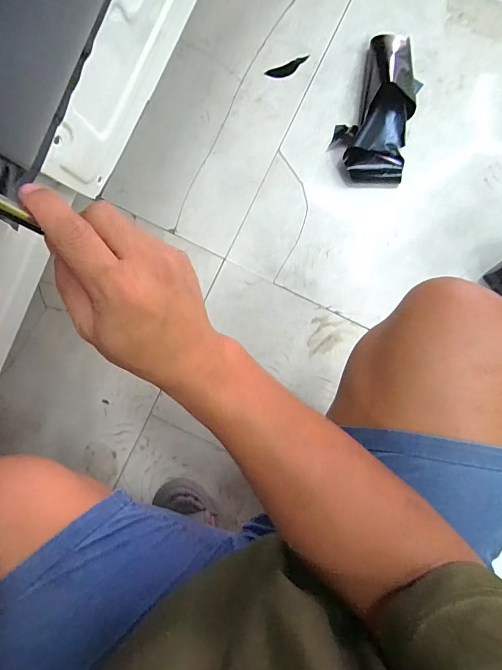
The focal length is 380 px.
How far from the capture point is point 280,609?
0.764 feet

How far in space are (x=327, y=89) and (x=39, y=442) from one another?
0.861 meters

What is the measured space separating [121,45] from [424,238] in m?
0.571

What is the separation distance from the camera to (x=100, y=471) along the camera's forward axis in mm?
745

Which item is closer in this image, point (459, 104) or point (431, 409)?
point (431, 409)

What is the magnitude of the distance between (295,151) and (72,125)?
48.5 cm

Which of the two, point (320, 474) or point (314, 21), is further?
point (314, 21)

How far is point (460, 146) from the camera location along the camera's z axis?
2.221 feet

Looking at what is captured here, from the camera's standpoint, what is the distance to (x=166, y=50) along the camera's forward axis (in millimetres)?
382

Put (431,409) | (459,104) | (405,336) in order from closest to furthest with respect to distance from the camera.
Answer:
(431,409) → (405,336) → (459,104)

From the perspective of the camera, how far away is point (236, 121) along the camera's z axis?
0.708 metres

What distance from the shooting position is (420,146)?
687 millimetres

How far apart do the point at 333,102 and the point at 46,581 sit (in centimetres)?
79.3

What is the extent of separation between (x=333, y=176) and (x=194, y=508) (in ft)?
2.114

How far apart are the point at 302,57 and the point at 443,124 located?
28.0 cm

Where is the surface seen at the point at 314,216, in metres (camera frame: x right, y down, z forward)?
(0.115, -0.217, 0.696)

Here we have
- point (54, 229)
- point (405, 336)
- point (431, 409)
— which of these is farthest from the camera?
point (405, 336)

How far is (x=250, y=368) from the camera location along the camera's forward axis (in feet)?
0.890

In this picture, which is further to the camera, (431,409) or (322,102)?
(322,102)

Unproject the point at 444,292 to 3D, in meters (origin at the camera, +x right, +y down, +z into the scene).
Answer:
(0.174, -0.038, 0.341)

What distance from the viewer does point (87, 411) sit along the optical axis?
0.742 metres

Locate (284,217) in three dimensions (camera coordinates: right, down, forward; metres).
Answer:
(0.062, -0.216, 0.700)

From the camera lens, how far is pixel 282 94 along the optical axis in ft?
2.301
